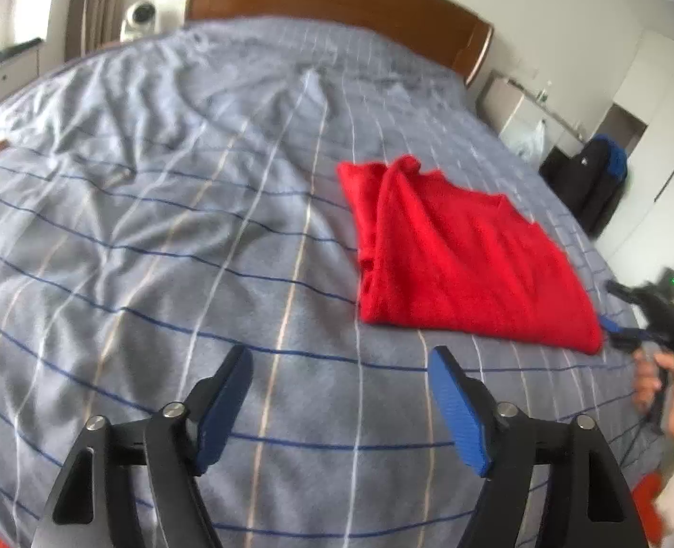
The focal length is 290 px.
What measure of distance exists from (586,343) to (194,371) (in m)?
0.386

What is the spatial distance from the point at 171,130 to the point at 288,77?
39.2 cm

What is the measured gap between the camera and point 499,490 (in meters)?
0.042

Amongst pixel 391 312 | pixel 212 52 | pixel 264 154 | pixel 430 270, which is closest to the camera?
pixel 391 312

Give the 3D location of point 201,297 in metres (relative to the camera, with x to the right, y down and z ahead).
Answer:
(-0.082, 0.014, 0.165)

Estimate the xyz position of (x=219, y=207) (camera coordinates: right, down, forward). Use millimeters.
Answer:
(-96, -54, 222)

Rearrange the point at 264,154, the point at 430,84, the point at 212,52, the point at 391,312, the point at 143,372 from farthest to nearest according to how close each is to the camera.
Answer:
the point at 430,84
the point at 212,52
the point at 264,154
the point at 391,312
the point at 143,372

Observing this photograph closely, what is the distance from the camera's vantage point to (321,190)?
278mm

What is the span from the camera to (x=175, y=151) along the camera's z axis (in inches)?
10.10

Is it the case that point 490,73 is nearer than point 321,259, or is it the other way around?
point 321,259

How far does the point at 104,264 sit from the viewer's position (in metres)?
0.155

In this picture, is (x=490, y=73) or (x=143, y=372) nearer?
(x=143, y=372)

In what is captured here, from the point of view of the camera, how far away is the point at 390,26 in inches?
46.90

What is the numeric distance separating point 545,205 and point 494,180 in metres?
0.156

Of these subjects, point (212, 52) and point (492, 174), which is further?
point (212, 52)

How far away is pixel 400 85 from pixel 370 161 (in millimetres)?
792

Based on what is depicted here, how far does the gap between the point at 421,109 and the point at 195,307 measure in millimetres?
790

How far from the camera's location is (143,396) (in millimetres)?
118

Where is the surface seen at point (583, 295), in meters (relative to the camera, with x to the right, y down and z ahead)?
(0.355, 0.031, 0.313)

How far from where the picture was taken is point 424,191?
329mm

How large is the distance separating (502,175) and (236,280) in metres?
0.572

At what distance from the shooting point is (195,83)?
0.399 m

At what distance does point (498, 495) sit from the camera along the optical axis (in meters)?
0.041
